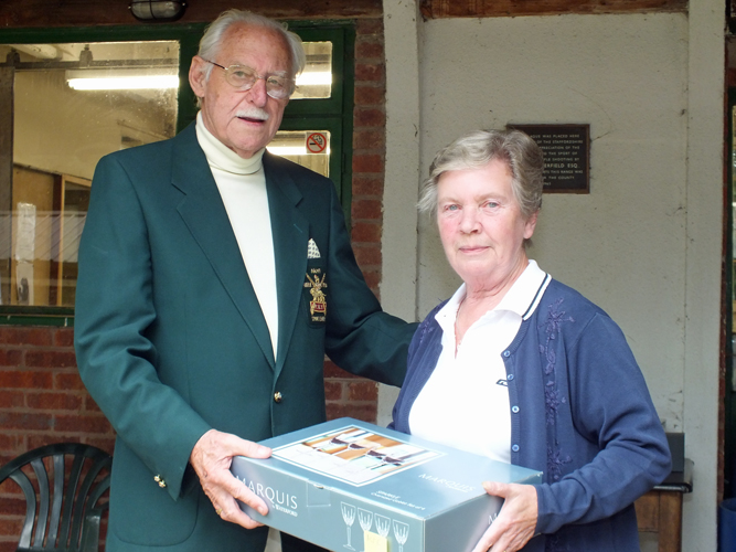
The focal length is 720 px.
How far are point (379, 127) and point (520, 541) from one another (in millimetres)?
2541

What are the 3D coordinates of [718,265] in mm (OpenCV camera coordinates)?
(1634, -49, 3377)

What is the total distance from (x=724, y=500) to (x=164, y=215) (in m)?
3.10

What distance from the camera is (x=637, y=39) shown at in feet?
11.5

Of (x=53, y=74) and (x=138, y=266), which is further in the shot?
(x=53, y=74)

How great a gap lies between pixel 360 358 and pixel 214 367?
1.96 ft

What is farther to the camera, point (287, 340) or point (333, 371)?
point (333, 371)

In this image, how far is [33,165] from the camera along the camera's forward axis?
3911 millimetres

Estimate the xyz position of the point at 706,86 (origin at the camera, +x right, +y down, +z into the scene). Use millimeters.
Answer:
(1575, -880, 3371)

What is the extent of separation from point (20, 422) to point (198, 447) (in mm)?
2503

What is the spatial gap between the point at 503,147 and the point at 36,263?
2.99 meters

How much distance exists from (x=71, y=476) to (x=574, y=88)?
10.0 ft

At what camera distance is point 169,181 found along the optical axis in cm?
210

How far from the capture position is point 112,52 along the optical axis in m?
3.85

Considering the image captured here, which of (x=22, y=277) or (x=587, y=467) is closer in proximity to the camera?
(x=587, y=467)

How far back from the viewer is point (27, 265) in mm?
3881

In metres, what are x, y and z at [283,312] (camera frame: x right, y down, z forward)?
(-0.24, 0.11, 2.07)

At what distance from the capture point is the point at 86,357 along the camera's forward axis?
188 cm

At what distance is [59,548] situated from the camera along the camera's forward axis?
10.8 ft

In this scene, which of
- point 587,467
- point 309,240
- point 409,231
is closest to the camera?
point 587,467

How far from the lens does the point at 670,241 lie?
347 centimetres

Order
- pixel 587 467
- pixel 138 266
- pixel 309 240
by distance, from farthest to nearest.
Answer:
pixel 309 240 > pixel 138 266 > pixel 587 467

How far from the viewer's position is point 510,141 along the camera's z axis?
1.80 metres
